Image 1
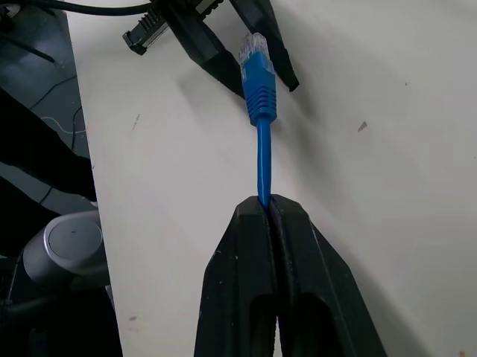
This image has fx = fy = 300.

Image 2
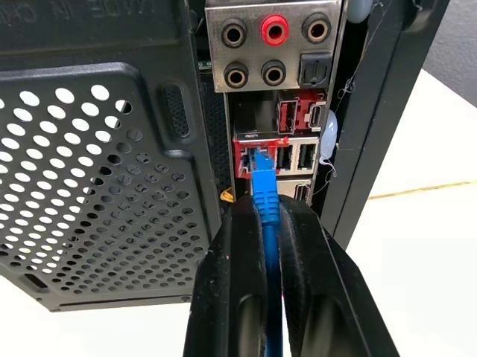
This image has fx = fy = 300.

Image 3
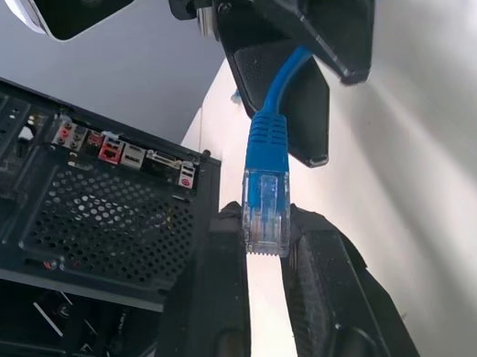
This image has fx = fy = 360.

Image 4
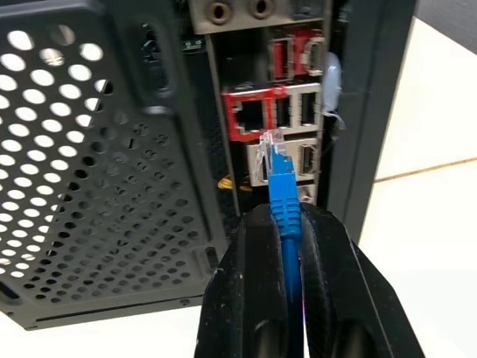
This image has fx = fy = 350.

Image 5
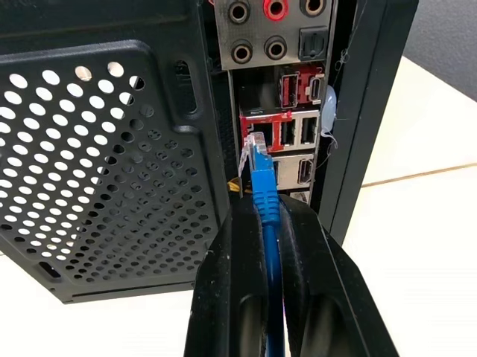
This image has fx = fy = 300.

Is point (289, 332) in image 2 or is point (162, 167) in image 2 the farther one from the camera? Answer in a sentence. It would be point (162, 167) in image 2.
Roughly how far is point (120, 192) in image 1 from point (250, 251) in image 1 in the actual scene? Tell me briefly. Roughly 152 mm.
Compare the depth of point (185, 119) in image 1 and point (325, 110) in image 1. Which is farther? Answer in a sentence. That would be point (185, 119) in image 1.
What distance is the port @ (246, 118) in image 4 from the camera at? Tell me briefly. Somewhere near 127 mm.
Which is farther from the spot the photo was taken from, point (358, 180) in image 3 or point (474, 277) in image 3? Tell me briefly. Point (358, 180) in image 3, by depth.
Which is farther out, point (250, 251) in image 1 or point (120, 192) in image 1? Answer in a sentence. Point (120, 192) in image 1 is the more distant one.
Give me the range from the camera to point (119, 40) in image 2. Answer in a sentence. It's roughly 83 mm from the lens.
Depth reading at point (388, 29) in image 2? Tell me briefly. About 89 mm.
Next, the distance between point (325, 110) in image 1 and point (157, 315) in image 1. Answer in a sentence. My estimate is 148 mm.
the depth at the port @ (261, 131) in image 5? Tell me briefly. About 128 mm.
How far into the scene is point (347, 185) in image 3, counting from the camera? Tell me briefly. Approximately 201 mm.
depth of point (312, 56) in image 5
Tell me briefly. Looks like 106 mm.
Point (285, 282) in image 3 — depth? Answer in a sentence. Point (285, 282) in image 3 sits about 88 mm away.
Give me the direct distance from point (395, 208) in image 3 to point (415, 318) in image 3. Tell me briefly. Around 49 mm.
